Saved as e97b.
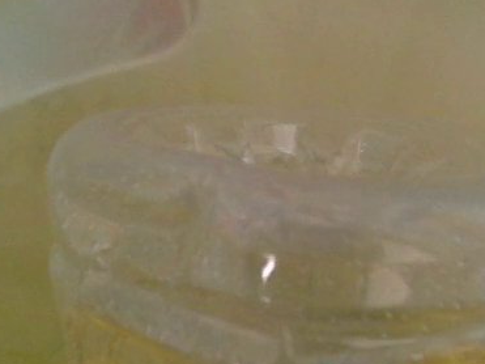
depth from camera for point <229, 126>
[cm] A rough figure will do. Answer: About 16 centimeters.
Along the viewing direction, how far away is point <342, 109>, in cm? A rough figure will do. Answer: About 15 centimeters from the camera.
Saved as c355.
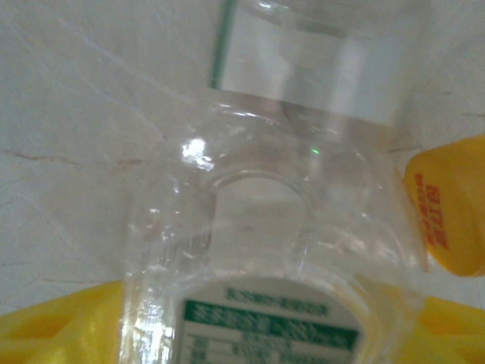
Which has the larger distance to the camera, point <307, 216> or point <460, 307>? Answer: Point <307, 216>, by depth.
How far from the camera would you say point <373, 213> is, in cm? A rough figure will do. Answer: Depth: 10 centimeters.
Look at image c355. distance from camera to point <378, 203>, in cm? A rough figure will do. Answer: It's 9 centimeters away.
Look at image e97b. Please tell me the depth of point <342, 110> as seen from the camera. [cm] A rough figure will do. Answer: Somewhere near 15 centimeters.
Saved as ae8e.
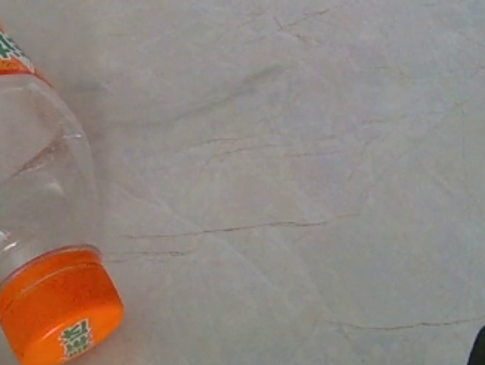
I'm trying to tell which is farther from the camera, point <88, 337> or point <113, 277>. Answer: Point <113, 277> sits farther back.
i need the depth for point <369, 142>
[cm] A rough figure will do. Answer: About 21 centimeters.
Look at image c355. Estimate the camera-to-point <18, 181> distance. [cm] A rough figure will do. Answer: Approximately 11 centimeters.
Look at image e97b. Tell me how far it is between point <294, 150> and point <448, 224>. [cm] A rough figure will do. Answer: About 5 centimeters apart.
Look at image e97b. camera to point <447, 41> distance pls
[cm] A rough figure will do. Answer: About 12 centimeters.
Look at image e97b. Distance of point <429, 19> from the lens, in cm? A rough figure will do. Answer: 12 centimeters.
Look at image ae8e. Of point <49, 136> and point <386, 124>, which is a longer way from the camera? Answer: It's point <386, 124>.
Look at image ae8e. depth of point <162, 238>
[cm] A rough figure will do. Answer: About 18 centimeters from the camera.
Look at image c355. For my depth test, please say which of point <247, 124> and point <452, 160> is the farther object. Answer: Farther: point <247, 124>
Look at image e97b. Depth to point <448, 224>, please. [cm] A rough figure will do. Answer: Approximately 15 centimeters.
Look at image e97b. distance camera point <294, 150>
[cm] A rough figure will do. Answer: 16 centimeters, roughly.
